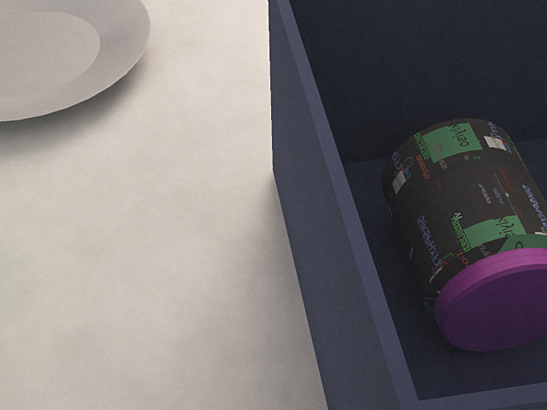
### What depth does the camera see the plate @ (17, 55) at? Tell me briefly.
About 68.5 cm from the camera.

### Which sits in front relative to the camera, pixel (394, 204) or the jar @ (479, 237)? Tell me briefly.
Going with the jar @ (479, 237).

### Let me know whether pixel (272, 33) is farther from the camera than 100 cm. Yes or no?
no

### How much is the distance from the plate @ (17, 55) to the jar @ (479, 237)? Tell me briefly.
About 46.6 cm.

